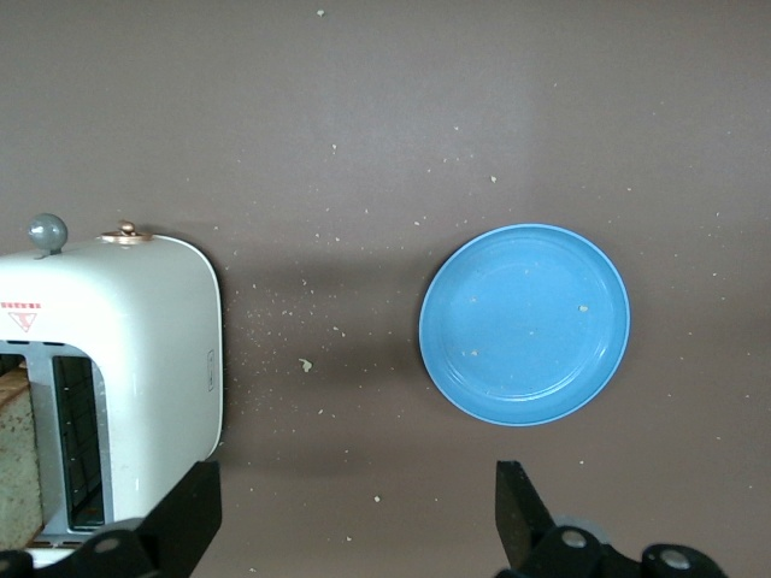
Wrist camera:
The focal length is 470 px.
Is the separation between the toaster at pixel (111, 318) and the tool tip below 0.51 m? Return JSON. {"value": true}
What planar move lines the claw up with the plate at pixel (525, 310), no forward motion (m)? Return JSON. Positive means right and down. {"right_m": 0.142, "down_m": -0.021}
Along the tool's pointing axis, how far past the tip is the plate (m)? Return JSON. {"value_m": 0.292}
